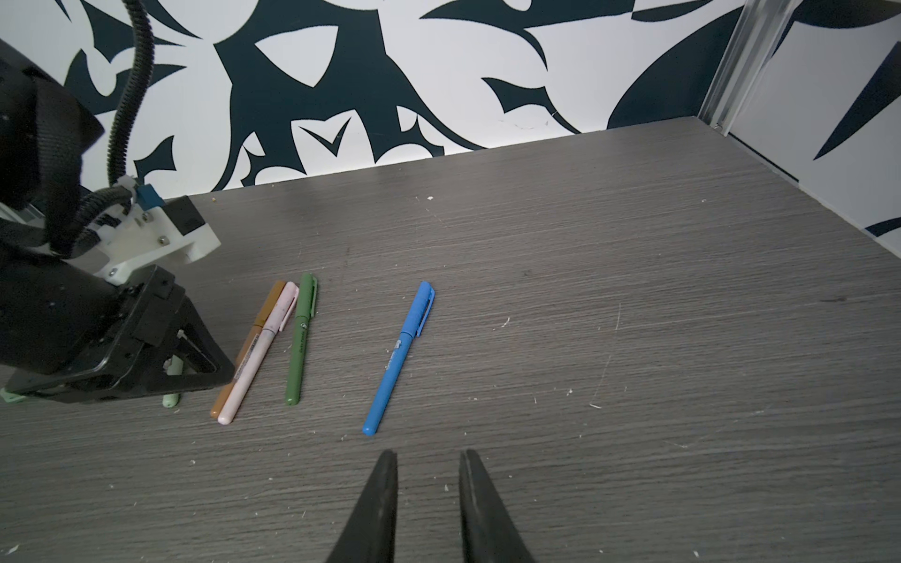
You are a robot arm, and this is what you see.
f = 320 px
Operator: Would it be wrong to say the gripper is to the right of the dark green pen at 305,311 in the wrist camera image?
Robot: No
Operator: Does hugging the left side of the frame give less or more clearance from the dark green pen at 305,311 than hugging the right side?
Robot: Less
